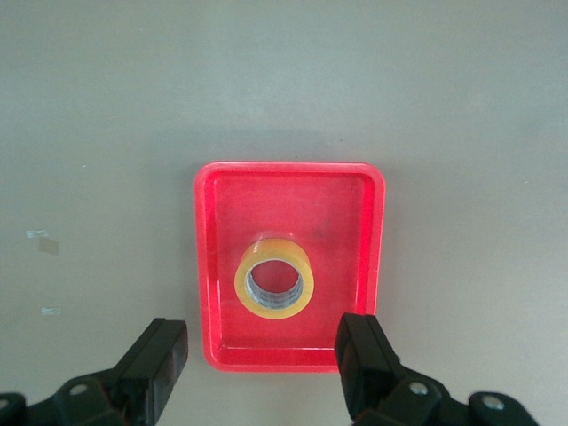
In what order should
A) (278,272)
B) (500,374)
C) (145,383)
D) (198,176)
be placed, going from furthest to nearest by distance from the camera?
(500,374), (278,272), (198,176), (145,383)

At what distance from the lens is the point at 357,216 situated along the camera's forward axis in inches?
20.14

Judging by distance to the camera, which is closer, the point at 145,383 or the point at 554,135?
the point at 145,383

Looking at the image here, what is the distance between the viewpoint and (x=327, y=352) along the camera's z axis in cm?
56.3

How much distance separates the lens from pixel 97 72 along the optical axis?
46.7cm

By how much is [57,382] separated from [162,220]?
1.168 feet

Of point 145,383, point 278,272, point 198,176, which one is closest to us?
point 145,383

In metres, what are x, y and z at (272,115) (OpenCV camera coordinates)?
(-0.020, -0.138, 0.480)

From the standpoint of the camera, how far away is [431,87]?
1.541ft

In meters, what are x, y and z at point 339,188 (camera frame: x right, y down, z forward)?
(0.077, -0.038, 0.501)

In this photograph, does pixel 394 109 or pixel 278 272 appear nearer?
pixel 394 109

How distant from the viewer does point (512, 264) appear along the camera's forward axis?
531 mm

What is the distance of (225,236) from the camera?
1.713 feet

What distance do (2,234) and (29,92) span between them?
0.22 meters

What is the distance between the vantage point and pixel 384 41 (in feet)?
1.50

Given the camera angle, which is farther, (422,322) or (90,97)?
(422,322)

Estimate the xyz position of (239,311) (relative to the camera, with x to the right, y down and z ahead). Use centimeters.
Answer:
(-7.6, 15.5, 55.1)

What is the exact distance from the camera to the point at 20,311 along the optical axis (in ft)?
1.81

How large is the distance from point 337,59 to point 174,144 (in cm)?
25.5

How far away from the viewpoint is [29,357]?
0.57 meters

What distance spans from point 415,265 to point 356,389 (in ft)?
1.37

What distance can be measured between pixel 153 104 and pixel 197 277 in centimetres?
26.4

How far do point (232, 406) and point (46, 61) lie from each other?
1.987 feet
